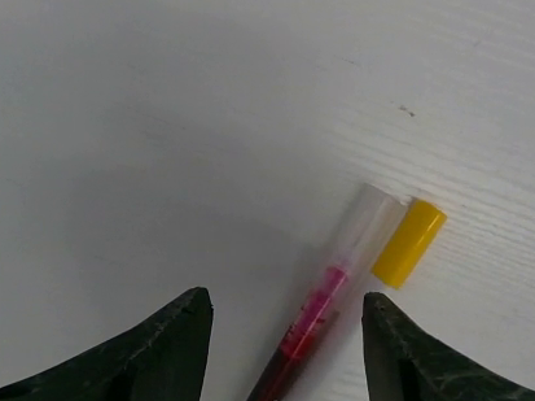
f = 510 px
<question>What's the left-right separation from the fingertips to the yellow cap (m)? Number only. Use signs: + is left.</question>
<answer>-0.04</answer>
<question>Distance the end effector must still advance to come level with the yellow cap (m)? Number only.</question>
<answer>0.03</answer>
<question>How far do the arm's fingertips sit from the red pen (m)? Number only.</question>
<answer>0.04</answer>
